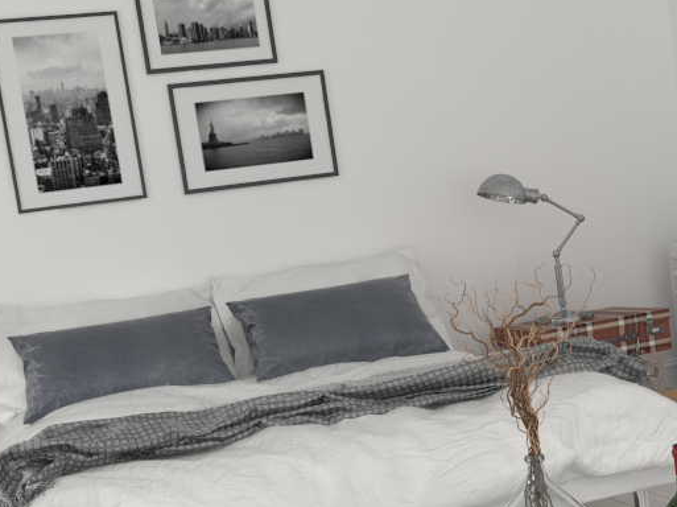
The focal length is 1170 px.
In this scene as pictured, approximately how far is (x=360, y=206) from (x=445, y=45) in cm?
88

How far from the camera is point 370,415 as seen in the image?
11.4 ft

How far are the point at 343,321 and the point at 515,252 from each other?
1.29m

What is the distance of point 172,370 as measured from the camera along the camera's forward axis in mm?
4577

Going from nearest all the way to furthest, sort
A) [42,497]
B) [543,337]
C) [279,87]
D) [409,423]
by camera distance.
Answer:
[42,497], [409,423], [543,337], [279,87]

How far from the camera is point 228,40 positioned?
212 inches

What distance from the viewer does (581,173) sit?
5858 mm

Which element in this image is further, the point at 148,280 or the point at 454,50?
the point at 454,50

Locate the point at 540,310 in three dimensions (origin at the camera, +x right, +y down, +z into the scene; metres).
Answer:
(1.00, 0.28, 5.77)

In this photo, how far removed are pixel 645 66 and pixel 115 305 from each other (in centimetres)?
294

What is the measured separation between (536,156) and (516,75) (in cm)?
40

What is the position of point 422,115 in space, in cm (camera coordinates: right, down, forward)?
(40, -65, 563)

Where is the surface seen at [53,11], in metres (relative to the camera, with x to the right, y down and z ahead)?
(-1.21, -1.02, 5.18)

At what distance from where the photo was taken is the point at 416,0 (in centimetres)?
564

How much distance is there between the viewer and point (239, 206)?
5.37 meters

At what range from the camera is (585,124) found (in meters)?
5.87

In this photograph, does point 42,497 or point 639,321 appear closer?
point 42,497

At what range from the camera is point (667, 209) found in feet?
19.7

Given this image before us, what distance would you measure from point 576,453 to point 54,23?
123 inches

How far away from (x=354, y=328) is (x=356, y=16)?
62.7 inches

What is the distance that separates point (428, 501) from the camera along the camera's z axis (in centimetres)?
307

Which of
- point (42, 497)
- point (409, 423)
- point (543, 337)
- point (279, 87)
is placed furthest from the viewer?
point (279, 87)

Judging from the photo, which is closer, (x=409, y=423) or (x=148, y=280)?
(x=409, y=423)
